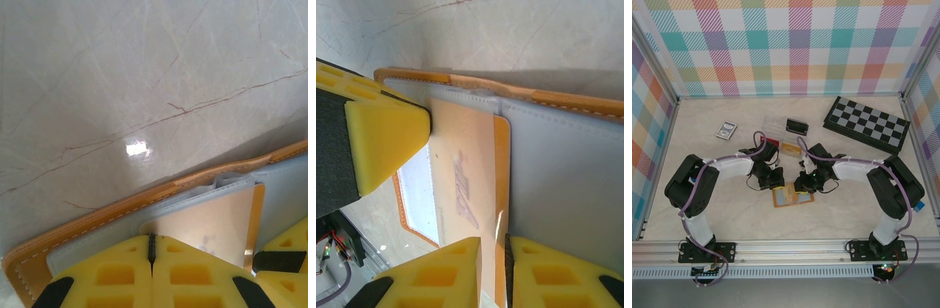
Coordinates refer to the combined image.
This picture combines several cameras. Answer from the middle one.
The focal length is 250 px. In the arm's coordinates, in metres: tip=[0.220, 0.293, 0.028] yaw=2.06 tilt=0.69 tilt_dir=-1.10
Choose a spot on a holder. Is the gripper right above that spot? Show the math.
Holder: pixel (595, 193)
Spot straight below the gripper: (508, 236)
Gap right in the image ≈ 0.030 m
Gap up in the image ≈ 0.034 m
Image right, in the arm's axes = (cos(yaw), sin(yaw)) = (cos(2.06), sin(2.06)) = (-0.470, 0.883)
Image up, in the arm's axes = (-sin(yaw), cos(yaw)) = (-0.883, -0.470)
Move = gap right * image right + gap up * image up = 0.030 * (-0.470, 0.883) + 0.034 * (-0.883, -0.470) = (-0.044, 0.011) m
New position = tip + move = (0.220, 0.293) + (-0.044, 0.011) = (0.176, 0.304) m
Distance to move = sqrt((-0.044)^2 + 0.011^2) = 0.045 m
Lined up (within 0.02 m)? 0.045 >= 0.02, so no
